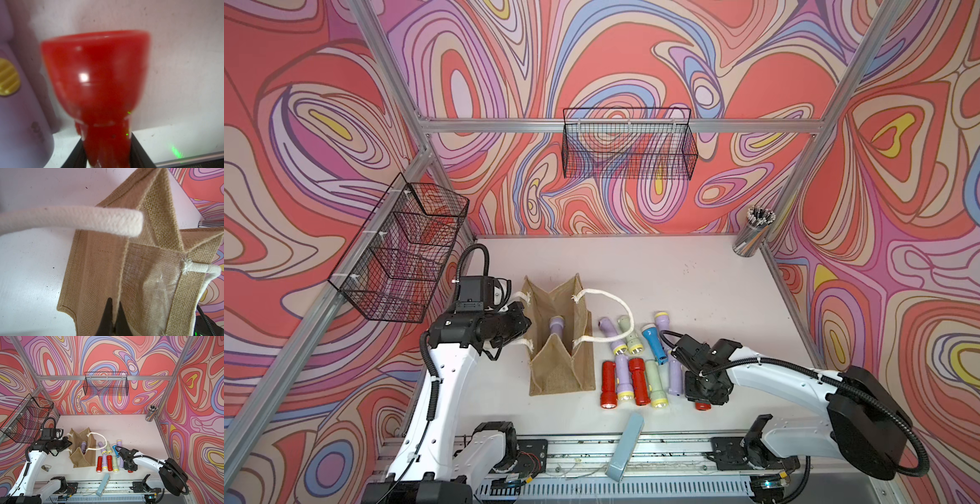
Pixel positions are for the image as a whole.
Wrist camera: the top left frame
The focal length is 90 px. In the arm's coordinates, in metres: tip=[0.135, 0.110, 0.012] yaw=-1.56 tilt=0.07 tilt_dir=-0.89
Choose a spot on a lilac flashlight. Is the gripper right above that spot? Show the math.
Lilac flashlight: at (6, 102)
Spot straight below the gripper: (108, 132)
Gap right in the image ~ -0.052 m
Gap up in the image ~ 0.059 m
Image right, in the arm's axes = (cos(yaw), sin(yaw)) = (cos(-1.56), sin(-1.56)) = (0.011, -1.000)
Image up, in the arm's axes = (-sin(yaw), cos(yaw)) = (1.000, 0.011)
Move = gap right * image right + gap up * image up = -0.052 * (0.011, -1.000) + 0.059 * (1.000, 0.011) = (0.058, 0.053) m
Target = tip + move = (0.135, 0.110) + (0.058, 0.053) = (0.193, 0.163) m
Length of the move = sqrt(0.058**2 + 0.053**2) = 0.079 m
Lined up (within 0.02 m)? 0.079 >= 0.02, so no
